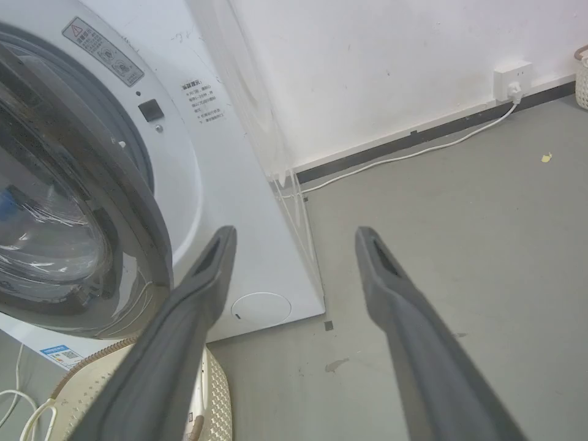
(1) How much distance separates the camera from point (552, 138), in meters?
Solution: 0.803
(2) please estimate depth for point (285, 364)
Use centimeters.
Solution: 58.3
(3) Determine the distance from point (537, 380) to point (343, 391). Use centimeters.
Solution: 29.1
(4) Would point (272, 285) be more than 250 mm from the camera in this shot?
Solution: Yes.
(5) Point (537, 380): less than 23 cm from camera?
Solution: No.
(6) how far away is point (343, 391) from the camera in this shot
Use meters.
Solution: 0.514
